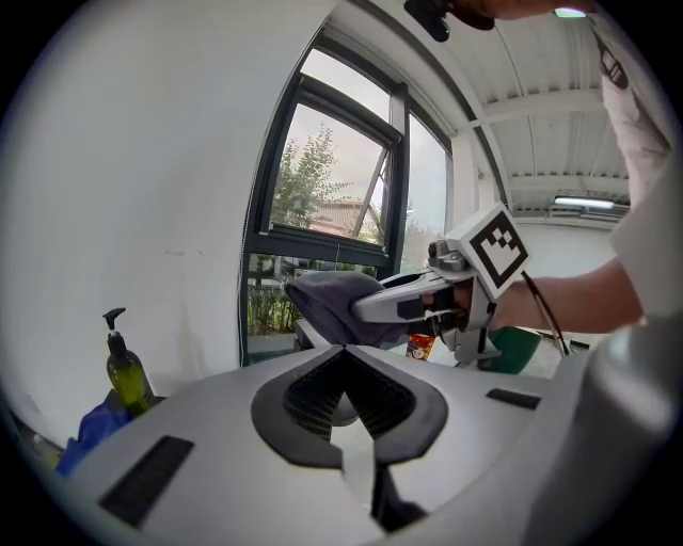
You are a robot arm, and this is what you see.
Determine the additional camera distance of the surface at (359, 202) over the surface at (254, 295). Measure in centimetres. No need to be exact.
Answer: Roughly 17 cm
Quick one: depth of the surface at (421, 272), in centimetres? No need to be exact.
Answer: Roughly 19 cm
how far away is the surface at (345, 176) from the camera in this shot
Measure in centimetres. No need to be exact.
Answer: Roughly 80 cm
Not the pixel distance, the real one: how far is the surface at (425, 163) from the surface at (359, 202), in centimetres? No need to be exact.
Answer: Roughly 98 cm
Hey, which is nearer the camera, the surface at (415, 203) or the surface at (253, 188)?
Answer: The surface at (253, 188)
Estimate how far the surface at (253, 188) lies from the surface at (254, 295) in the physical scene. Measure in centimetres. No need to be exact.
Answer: Roughly 47 cm
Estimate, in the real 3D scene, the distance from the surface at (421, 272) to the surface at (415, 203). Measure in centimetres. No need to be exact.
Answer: Roughly 124 cm
